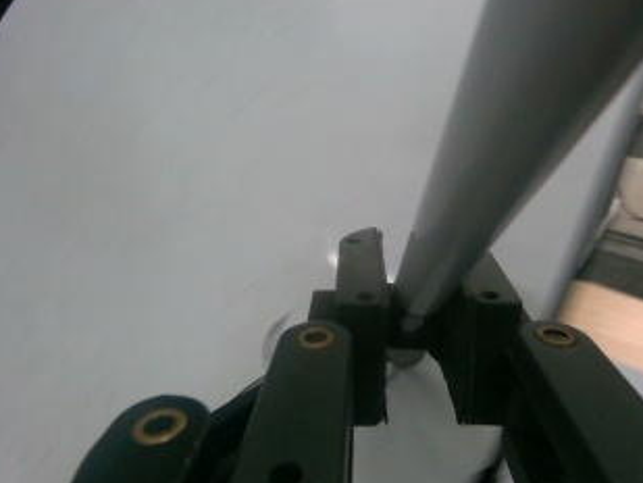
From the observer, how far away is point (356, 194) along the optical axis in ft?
0.471

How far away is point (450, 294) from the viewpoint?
80mm

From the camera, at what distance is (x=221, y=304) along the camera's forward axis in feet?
0.512

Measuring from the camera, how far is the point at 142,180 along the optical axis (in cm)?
19.9

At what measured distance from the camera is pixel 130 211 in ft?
0.645

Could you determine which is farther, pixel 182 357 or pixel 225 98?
pixel 225 98

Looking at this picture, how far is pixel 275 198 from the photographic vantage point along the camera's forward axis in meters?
0.160

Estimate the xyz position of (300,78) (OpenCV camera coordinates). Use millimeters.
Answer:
(-7, -62, 174)

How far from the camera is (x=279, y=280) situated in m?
0.148

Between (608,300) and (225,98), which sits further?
(608,300)

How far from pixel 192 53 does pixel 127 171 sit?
0.062 m

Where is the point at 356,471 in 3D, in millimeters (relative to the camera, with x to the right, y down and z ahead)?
(9, 59, 116)

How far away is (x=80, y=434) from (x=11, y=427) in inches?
1.55

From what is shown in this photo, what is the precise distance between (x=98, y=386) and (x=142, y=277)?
0.041 m

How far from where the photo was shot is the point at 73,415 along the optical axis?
173 mm

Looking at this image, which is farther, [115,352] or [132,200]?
[132,200]

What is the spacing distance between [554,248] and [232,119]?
0.429 feet

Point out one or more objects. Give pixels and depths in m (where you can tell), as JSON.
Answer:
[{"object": "board", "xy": [157, 180], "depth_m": 0.195}, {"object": "grey marker", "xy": [510, 125]}]
